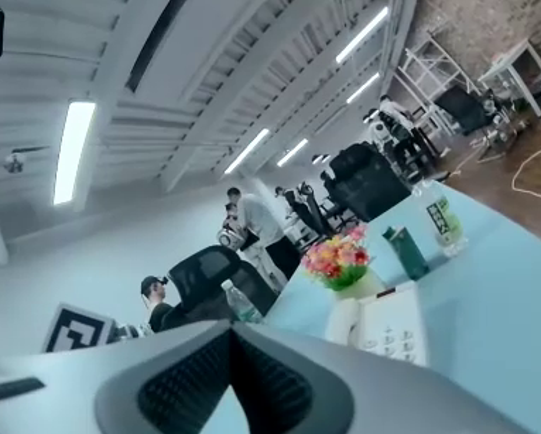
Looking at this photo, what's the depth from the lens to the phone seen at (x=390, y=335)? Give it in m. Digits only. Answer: 0.279
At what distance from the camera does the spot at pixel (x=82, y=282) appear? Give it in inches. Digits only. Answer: 73.8
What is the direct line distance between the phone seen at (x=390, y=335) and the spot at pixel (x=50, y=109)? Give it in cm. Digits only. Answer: 253.9
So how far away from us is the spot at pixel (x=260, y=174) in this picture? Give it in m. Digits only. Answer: 4.758
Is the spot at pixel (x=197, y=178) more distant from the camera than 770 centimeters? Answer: Nope
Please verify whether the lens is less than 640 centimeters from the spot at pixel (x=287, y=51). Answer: Yep
